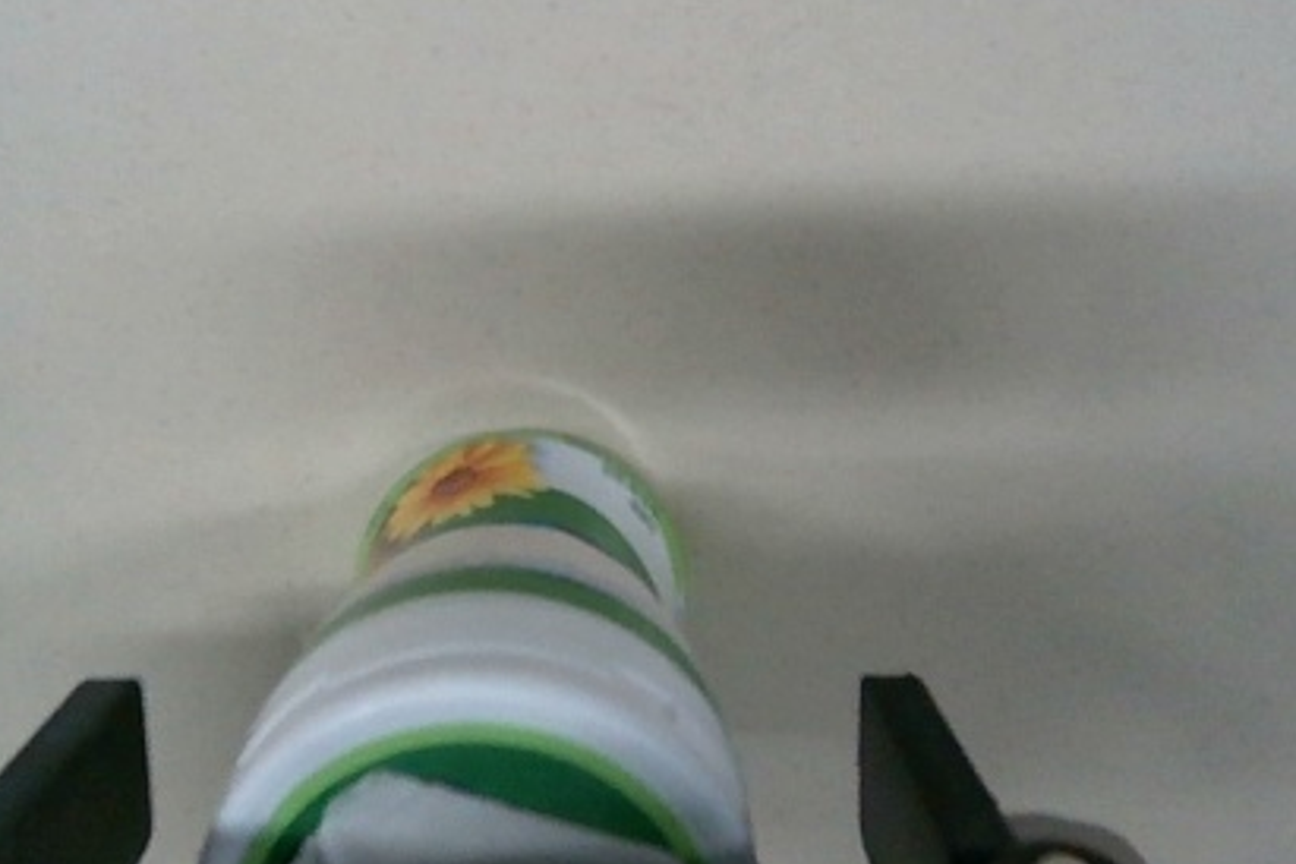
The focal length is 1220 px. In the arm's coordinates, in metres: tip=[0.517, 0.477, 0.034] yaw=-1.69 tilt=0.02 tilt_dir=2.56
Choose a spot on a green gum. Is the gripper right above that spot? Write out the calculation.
Green gum: pixel (493, 805)
Going straight down, the gripper lands at: (509, 687)
Gap right in the picture ≈ 0.003 m
Gap up in the picture ≈ 0.010 m (as if seen from straight overhead; perspective puts the point's pixel below the landing spot)
Picture right, in the arm's axes = (cos(yaw), sin(yaw)) = (cos(-1.69), sin(-1.69)) = (-0.119, -0.993)
Picture up, in the arm's axes = (-sin(yaw), cos(yaw)) = (0.993, -0.119)
Move = gap right × picture right + gap up × picture up = 0.003 × (-0.119, -0.993) + 0.010 × (0.993, -0.119) = (0.010, -0.004) m
Target = tip + move = (0.517, 0.477) + (0.010, -0.004) = (0.527, 0.473) m
Distance to move = √(0.010² + (-0.004)²) = 0.011 m
Lined up (within 0.02 m)? 0.011 < 0.02, so yes
